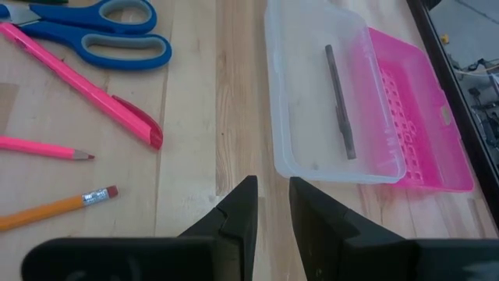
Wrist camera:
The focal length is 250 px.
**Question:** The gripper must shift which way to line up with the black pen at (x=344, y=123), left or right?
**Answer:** Relative to my fingers, the black pen at (x=344, y=123) is on my right.

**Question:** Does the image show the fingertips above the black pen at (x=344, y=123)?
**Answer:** Nope.

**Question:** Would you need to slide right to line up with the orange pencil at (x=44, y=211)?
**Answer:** nope

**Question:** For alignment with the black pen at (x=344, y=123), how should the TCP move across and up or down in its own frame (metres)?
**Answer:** In the gripper's frame, pointing the fingers straight at the black pen at (x=344, y=123) calls for a shift of 0.093 m to the right and 0.024 m down.

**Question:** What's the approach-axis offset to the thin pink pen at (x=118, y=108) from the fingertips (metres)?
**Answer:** Moving straight along its axis, the tool tip reaches the level of the thin pink pen at (x=118, y=108) after 0.085 m.

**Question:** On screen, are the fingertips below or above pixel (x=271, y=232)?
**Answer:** The fingertips appear above pixel (x=271, y=232) in the photo.

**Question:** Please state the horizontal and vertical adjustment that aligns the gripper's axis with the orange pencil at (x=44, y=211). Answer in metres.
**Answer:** In the tool frame, pointing the fingers straight at the orange pencil at (x=44, y=211) calls for a shift of 0.133 m to the left and 0.036 m down.

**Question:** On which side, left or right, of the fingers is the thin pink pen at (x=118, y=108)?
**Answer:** In the photo, the thin pink pen at (x=118, y=108) is found to the left of the gripper.

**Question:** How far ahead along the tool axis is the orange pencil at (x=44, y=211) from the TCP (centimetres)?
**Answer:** The approach depth from the fingertips to the orange pencil at (x=44, y=211) is about 2.9 cm.

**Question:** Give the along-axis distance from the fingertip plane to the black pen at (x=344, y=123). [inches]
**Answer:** The remaining forward travel before the fingers are even with the black pen at (x=344, y=123) is 6.9 in.

